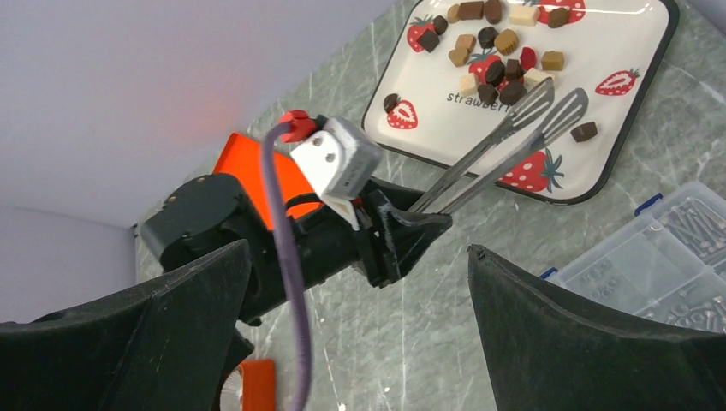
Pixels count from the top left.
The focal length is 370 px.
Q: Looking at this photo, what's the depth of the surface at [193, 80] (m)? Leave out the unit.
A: 0.667
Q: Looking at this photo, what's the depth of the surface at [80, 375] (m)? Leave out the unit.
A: 0.064
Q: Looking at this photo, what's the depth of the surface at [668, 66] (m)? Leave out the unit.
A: 0.403
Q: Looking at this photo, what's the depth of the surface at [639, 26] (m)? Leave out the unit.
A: 0.423
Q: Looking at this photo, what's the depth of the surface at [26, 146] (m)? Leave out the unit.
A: 0.685
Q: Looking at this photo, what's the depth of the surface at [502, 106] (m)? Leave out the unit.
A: 0.493
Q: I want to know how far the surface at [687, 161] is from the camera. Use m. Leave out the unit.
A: 0.376
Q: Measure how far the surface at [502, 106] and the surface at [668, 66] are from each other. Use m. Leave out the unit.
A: 0.177
